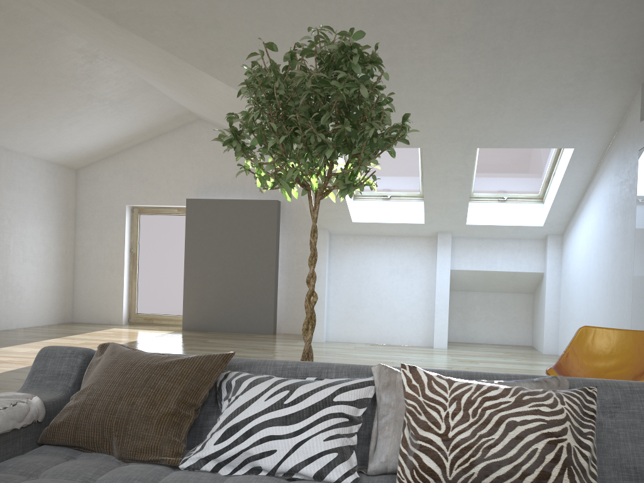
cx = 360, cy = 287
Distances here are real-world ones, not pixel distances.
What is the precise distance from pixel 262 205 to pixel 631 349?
683 cm

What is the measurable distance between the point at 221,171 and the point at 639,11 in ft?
23.2

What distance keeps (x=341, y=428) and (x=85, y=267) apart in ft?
32.2

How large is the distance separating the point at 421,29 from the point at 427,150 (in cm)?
175

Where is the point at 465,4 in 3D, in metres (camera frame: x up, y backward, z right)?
(2.25, -4.43, 0.83)

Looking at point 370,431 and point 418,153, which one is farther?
point 418,153

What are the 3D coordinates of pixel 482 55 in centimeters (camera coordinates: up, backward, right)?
(205, -493, 107)

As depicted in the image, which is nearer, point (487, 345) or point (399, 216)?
point (399, 216)

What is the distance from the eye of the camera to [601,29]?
455 centimetres

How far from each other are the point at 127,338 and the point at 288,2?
5.47 m

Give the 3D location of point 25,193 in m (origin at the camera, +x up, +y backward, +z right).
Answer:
(1.51, -8.90, -5.35)

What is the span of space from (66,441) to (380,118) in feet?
5.11

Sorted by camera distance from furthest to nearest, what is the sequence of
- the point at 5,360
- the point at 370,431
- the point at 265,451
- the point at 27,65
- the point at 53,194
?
1. the point at 53,194
2. the point at 27,65
3. the point at 5,360
4. the point at 370,431
5. the point at 265,451

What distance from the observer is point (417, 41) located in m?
4.84

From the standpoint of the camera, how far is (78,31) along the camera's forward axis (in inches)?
245

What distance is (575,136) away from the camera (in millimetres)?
5863

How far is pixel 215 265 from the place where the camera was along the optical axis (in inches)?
372

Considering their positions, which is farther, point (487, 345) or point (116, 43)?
point (487, 345)

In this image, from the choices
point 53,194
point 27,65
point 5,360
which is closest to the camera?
point 5,360

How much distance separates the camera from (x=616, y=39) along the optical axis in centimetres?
463

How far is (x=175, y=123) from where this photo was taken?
31.6ft

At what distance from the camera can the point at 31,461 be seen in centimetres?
165

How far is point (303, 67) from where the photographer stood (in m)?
2.16
